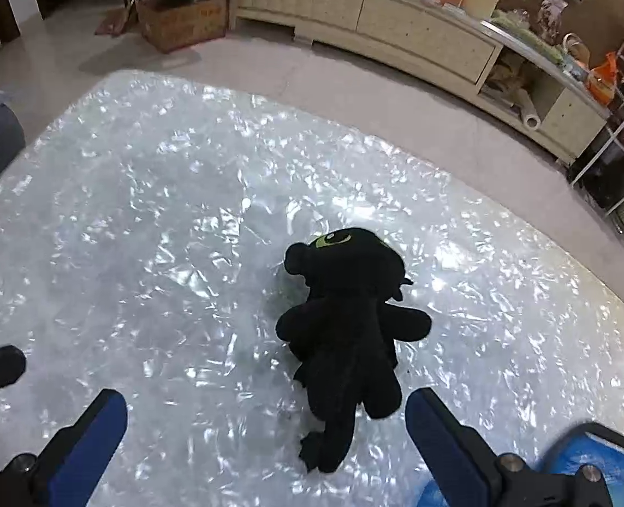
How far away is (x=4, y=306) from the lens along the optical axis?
0.572 feet

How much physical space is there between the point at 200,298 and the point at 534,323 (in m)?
0.28

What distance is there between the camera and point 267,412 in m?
0.18

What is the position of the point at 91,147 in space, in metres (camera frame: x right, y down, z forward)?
(-0.209, -0.113, 0.265)

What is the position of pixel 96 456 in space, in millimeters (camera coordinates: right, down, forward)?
(-58, 55, 65)

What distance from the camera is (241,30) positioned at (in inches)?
51.86

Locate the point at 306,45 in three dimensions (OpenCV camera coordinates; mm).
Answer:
(8, -936, 1295)

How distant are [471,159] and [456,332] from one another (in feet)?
3.45

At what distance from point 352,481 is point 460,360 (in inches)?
4.57

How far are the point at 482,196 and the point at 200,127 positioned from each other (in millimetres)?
289

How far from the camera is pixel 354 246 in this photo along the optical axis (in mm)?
187

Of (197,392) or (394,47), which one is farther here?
(394,47)

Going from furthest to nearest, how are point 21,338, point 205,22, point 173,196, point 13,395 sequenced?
point 205,22
point 173,196
point 21,338
point 13,395

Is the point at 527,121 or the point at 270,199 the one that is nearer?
the point at 270,199

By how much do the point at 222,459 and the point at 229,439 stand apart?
0.01 meters

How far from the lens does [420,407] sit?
0.10 metres

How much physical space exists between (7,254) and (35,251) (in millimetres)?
33

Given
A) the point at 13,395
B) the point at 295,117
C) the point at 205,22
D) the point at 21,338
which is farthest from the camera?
the point at 205,22

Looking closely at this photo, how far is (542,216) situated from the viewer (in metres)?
1.04

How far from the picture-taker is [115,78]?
329mm

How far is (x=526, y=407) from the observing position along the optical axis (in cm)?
21.1

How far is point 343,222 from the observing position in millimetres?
262

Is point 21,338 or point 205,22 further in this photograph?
point 205,22
